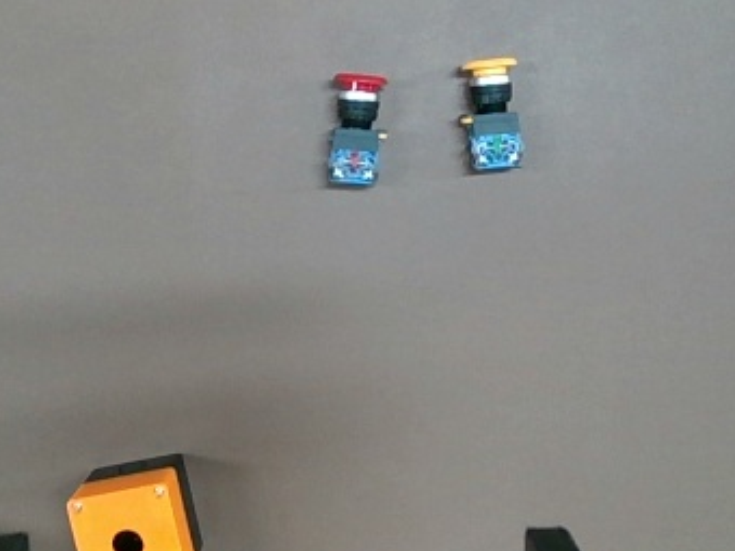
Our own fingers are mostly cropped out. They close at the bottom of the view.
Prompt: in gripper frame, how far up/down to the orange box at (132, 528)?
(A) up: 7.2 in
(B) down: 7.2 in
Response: B

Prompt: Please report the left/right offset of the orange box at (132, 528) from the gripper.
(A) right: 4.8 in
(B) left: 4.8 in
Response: B

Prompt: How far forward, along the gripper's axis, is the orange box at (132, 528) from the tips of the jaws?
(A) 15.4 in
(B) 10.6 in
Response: A

